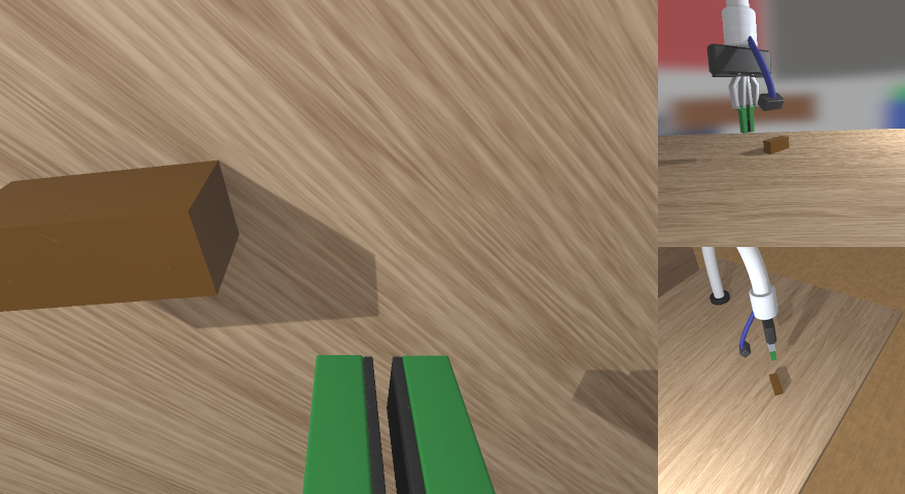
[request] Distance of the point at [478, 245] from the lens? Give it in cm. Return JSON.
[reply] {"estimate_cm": 14.1}
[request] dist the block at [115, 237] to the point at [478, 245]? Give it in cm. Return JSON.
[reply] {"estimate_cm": 11.0}
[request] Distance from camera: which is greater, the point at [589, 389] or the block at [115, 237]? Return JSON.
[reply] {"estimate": "point at [589, 389]"}
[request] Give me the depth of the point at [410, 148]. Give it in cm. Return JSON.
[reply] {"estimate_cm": 12.2}
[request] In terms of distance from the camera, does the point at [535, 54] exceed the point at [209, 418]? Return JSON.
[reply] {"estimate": false}
